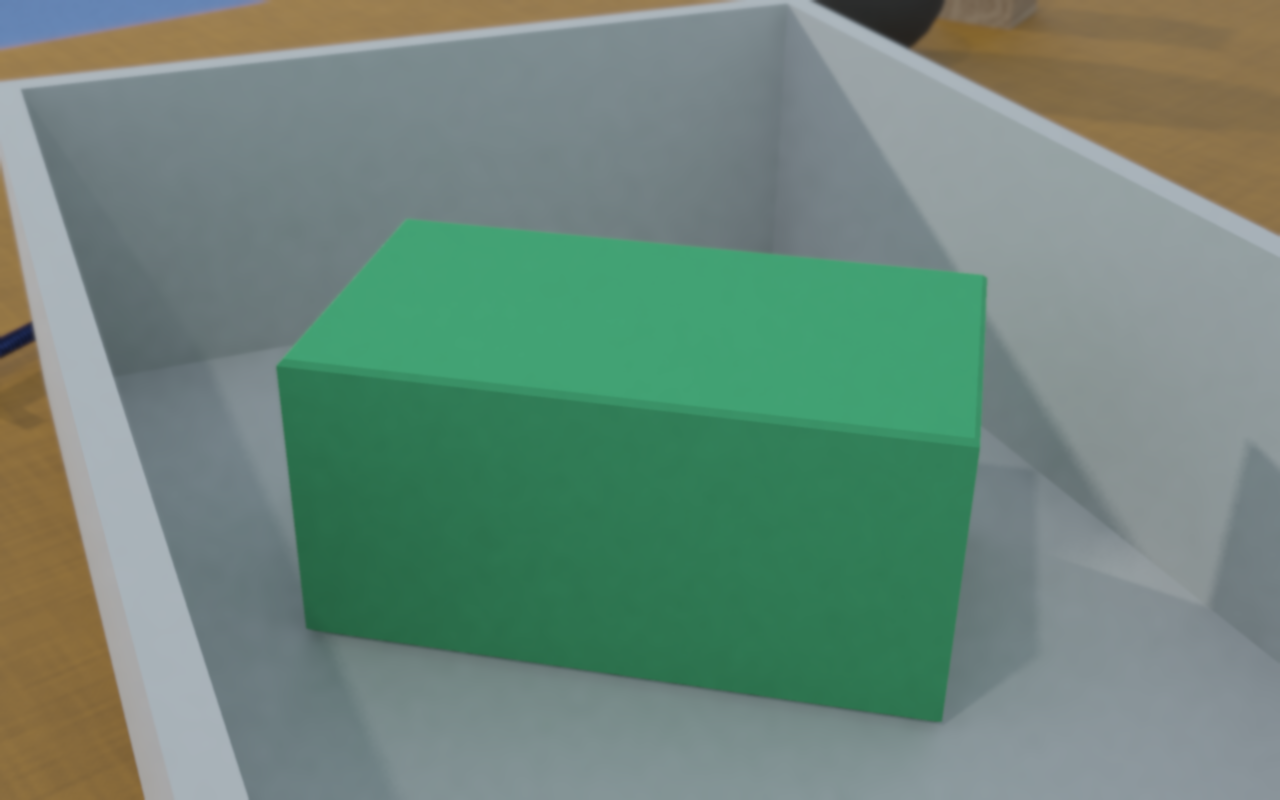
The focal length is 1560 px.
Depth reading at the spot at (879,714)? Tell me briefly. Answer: 10.6 inches.
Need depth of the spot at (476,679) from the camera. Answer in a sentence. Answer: The spot at (476,679) sits about 10.9 inches away.
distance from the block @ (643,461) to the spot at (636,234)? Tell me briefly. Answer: Roughly 6.7 inches.
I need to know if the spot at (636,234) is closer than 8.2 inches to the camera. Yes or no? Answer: No
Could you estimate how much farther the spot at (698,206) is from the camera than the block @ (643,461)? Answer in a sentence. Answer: It's 6.5 inches farther away.
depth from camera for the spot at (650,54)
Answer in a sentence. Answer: The camera is 15.5 inches from the spot at (650,54).
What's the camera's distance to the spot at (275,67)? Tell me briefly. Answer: 14.0 inches or so.
